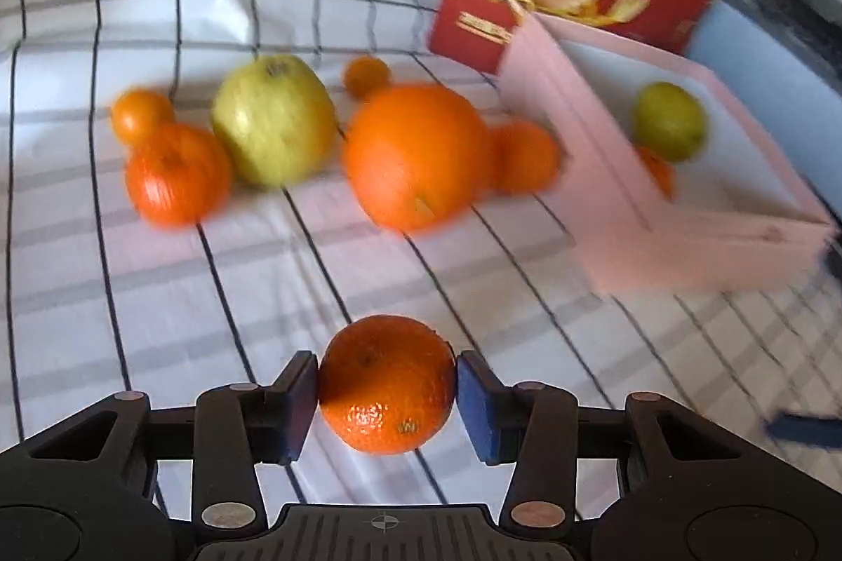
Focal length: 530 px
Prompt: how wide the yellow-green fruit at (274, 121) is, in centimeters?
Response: 5.2 cm.

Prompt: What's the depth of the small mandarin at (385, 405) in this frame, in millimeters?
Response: 125 mm.

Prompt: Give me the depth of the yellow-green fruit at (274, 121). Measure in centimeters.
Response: 22.3 cm.

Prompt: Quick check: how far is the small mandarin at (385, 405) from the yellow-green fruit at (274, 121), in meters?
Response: 0.142 m.

